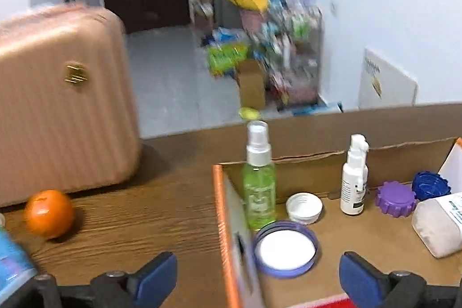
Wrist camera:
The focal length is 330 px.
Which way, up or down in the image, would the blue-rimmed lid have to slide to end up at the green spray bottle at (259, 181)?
up

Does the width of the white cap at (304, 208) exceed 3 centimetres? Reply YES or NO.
YES

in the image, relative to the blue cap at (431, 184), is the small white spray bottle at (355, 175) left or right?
left

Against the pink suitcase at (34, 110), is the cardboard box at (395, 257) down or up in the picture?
down

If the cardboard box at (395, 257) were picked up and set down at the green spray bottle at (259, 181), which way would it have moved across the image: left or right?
left

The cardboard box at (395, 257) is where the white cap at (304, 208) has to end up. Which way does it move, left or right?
right

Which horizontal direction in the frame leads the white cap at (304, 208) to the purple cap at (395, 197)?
right

